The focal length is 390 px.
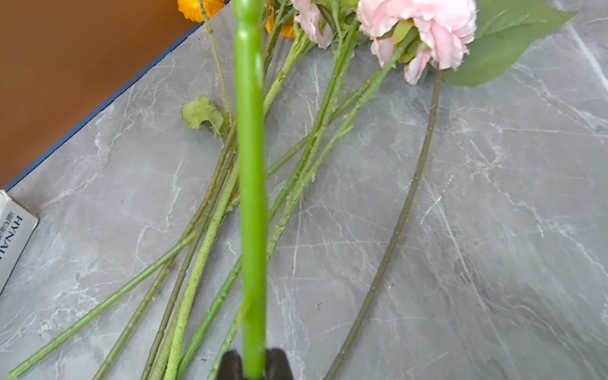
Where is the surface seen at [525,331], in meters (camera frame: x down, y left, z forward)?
(0.066, -0.112, 0.230)

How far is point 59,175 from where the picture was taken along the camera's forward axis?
0.352m

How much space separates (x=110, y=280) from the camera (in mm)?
288

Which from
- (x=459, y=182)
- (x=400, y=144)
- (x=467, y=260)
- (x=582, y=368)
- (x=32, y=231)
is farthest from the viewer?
(x=32, y=231)

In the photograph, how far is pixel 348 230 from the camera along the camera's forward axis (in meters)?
0.274

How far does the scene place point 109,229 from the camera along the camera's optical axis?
0.311 m

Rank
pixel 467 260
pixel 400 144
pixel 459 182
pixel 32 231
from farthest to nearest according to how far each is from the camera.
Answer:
1. pixel 32 231
2. pixel 400 144
3. pixel 459 182
4. pixel 467 260

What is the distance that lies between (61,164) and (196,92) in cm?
14.8

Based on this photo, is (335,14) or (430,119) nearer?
(430,119)

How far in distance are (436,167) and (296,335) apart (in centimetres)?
14.1

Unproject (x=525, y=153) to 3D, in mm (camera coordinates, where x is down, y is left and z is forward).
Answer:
(-24, -143, 279)

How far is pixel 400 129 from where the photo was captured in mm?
308

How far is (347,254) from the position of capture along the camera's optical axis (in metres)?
0.267

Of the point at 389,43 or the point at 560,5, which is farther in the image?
the point at 560,5

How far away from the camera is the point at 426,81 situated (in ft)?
1.071

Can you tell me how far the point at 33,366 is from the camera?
26.5cm

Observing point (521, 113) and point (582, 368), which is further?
point (521, 113)

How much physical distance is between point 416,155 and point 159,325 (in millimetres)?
209

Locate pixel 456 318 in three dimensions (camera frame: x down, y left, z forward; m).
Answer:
(0.064, -0.081, 0.238)

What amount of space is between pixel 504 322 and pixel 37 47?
453 millimetres

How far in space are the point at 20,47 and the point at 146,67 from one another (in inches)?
5.68

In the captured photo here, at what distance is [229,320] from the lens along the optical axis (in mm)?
259

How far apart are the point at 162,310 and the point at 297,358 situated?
98mm
